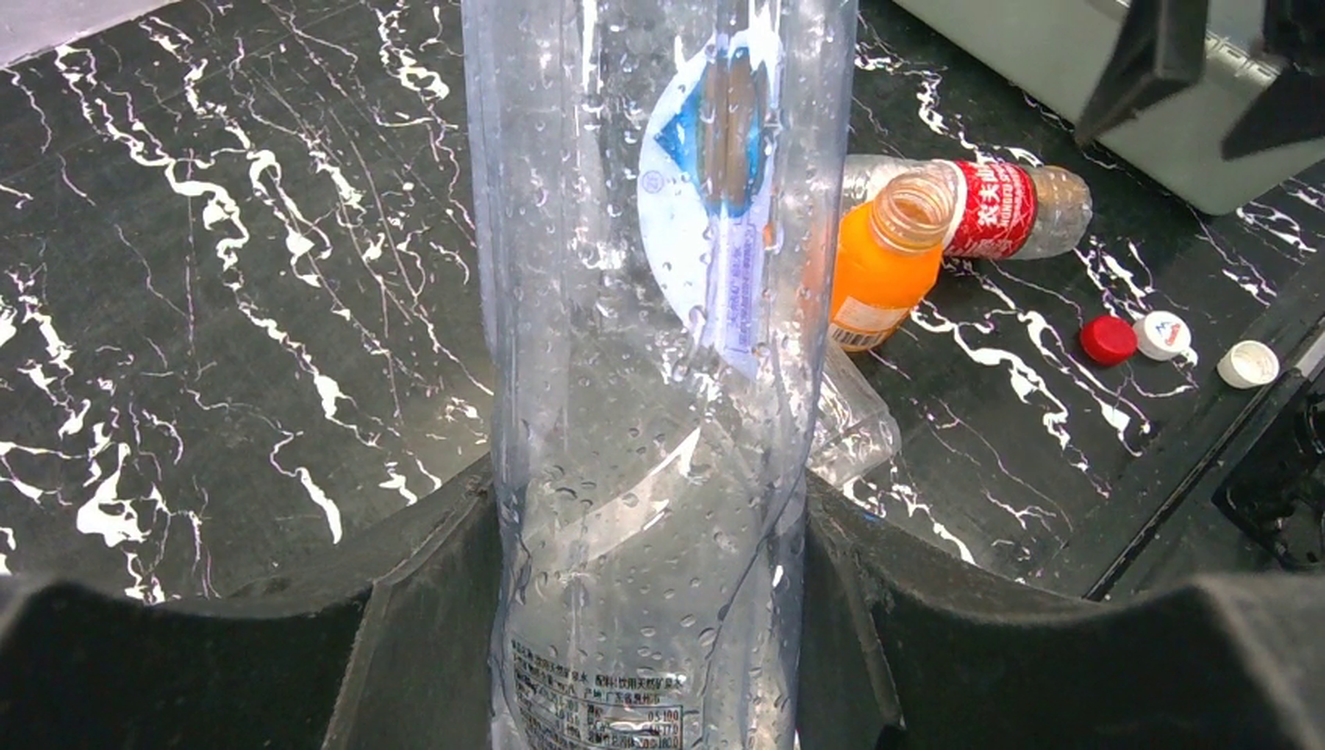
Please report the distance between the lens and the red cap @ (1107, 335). The depth is 44cm.
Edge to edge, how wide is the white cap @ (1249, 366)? Around 3cm across.
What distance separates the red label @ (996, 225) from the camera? The camera is 42cm from the red label @ (996, 225).
